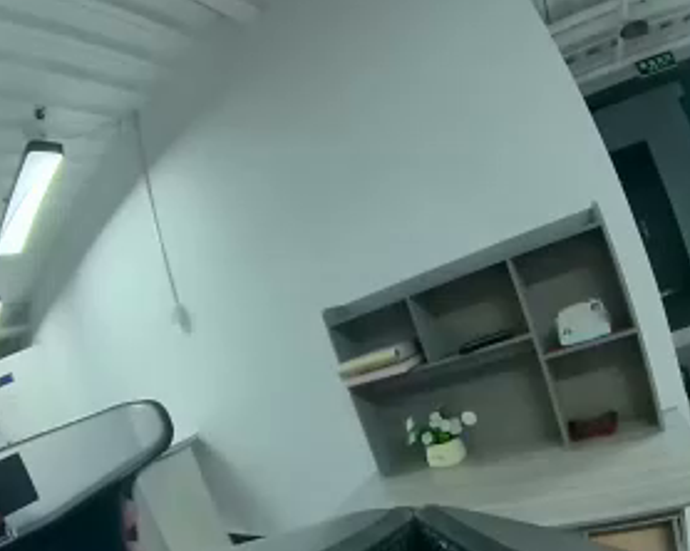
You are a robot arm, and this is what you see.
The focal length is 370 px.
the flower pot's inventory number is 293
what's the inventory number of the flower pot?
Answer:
it's 293
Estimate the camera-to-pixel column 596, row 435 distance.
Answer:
Around 29.9 inches.
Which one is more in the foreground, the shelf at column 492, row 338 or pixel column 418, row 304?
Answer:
The shelf at column 492, row 338.
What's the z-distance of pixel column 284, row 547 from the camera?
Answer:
Around 3.1 inches.
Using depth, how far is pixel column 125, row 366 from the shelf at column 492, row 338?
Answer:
Around 87.8 inches.
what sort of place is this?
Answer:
an indoor room, probably an office
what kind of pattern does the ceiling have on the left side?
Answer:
it has long parallel ridges running across it.
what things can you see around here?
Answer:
a shelf unit, potted white flowers, a white object, a dark red item, a ceiling light and a hanging cord
